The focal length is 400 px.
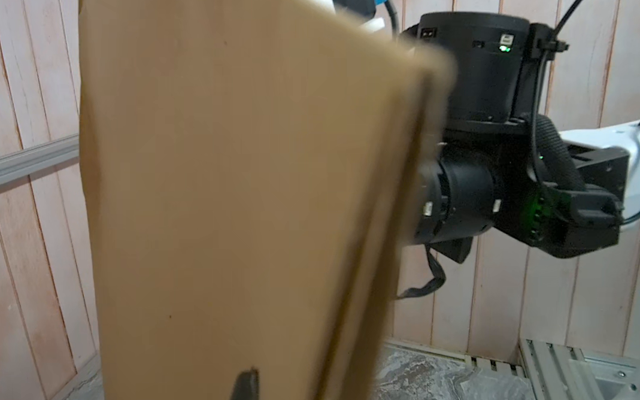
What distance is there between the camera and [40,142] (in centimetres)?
58.6

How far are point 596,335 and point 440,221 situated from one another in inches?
27.95

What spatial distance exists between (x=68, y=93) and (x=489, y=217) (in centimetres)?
67.3

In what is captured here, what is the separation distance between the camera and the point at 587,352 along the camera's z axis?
2.566 feet

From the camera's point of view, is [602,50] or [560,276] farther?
[560,276]

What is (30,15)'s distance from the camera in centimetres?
54.3

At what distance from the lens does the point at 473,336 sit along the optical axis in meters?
0.822

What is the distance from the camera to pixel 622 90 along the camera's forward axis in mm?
645

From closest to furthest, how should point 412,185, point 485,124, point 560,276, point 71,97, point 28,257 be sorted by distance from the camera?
point 412,185
point 485,124
point 28,257
point 71,97
point 560,276

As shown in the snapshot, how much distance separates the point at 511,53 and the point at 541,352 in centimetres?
68.9

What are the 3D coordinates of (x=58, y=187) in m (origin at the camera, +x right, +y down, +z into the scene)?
(-0.445, -0.019, 0.625)

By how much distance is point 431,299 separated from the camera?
0.816m

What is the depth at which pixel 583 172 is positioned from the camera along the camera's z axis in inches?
10.08

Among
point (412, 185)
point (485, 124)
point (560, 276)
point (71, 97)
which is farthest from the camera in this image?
point (560, 276)

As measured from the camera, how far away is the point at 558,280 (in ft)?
2.482

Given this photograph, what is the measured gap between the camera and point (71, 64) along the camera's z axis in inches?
24.55

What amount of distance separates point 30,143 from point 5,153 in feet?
0.142

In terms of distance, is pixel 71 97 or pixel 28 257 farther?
pixel 71 97

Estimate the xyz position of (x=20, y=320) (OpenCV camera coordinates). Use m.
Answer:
(-0.467, 0.176, 0.583)

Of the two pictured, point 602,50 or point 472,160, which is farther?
point 602,50

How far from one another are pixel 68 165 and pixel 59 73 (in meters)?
0.148

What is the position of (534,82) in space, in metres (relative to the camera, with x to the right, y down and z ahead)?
(0.113, -0.060, 0.231)

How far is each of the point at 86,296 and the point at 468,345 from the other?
0.715 meters
